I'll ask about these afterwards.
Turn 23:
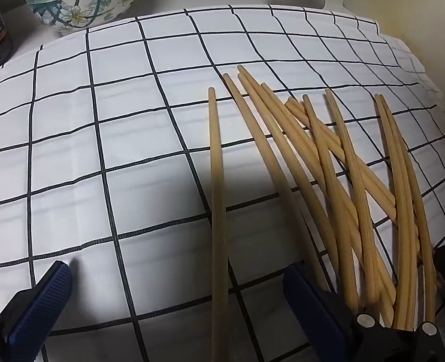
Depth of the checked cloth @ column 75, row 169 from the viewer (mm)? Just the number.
131

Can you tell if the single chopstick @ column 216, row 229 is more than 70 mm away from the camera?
yes

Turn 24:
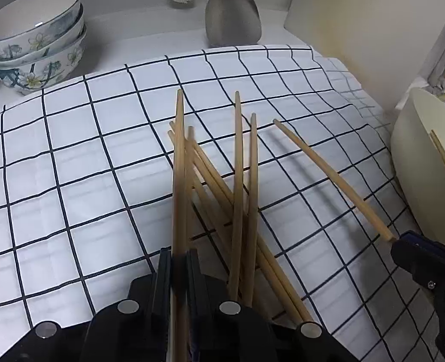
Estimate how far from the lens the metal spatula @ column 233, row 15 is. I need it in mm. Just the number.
307

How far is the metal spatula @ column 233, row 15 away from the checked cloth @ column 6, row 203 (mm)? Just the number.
343

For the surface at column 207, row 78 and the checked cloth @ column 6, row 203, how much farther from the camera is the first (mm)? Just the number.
127

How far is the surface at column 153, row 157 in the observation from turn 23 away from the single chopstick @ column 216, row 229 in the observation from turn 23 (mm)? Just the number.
53

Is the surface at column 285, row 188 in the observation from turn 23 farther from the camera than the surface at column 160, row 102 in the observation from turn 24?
no

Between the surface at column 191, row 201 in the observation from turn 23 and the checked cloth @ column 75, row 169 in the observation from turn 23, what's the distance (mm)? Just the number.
68

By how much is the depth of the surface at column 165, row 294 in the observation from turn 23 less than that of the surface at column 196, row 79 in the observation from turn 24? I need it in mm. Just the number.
172

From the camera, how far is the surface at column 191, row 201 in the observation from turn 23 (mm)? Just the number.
133

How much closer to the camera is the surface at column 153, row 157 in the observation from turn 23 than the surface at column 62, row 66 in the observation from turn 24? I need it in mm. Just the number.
69

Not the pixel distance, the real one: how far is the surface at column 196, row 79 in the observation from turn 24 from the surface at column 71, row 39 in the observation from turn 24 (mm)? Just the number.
143

